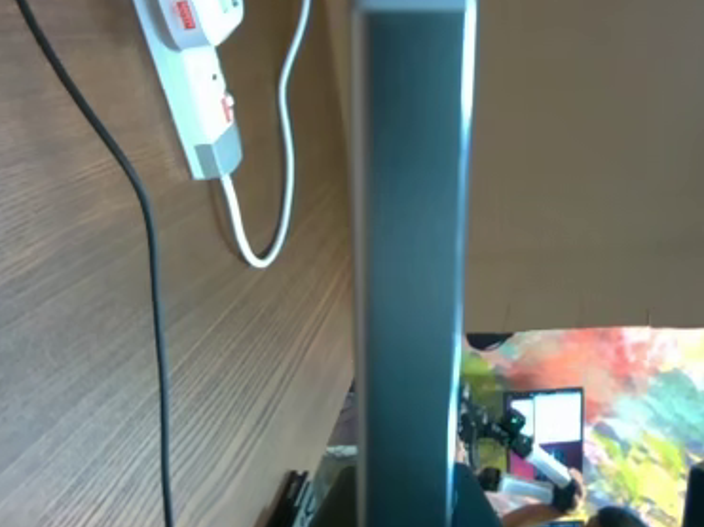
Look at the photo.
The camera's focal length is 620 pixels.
How far does the camera sit from point 44,436? [inches] Answer in a sentence.
It's 13.2 inches away.

What's the camera depth reading for point 154,234? [inches] Tell me briefly.
Maybe 16.9 inches.

closer to camera: point 84,404 or point 276,353? Tell me briefly.
Closer: point 84,404

Which sits further from the lens, point 74,406 or point 663,254? Tell me briefly.
Point 663,254, by depth.

Checking: how far is point 154,234 from point 276,353? [inches] Tell me briefly.
Close to 9.5 inches.

How far off is point 116,486 from whoever took this picture? [inches] Tell me briefly.
15.3 inches.

